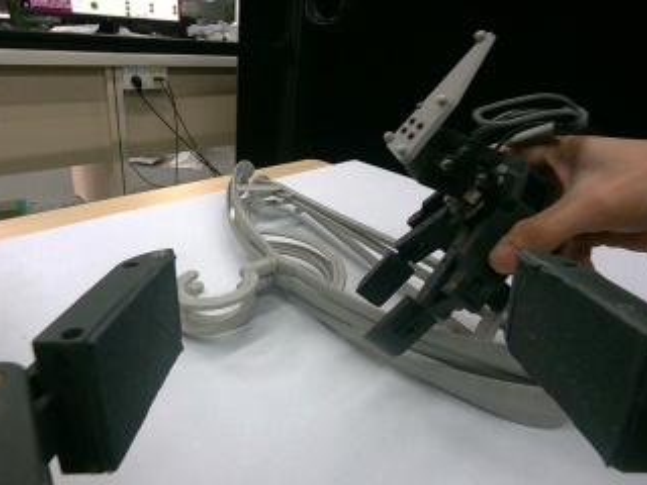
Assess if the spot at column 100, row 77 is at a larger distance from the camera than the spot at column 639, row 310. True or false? True
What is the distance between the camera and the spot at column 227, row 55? 144.4 centimeters
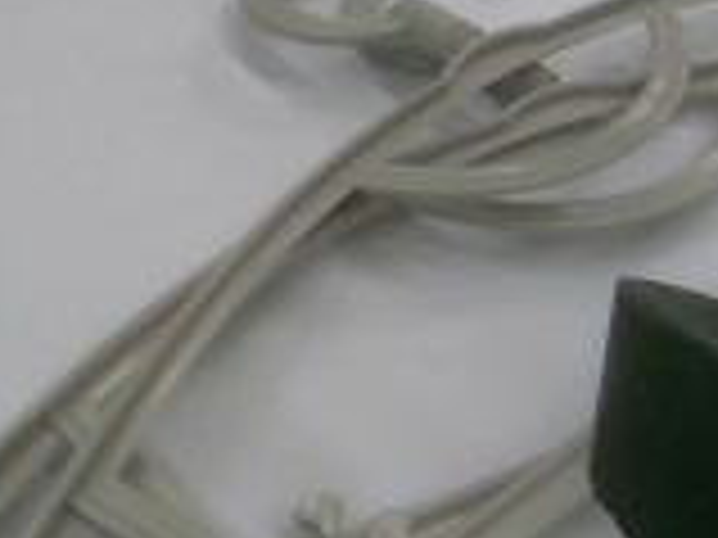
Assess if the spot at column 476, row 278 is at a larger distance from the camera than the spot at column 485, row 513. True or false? True
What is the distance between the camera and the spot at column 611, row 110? 29.0 centimeters
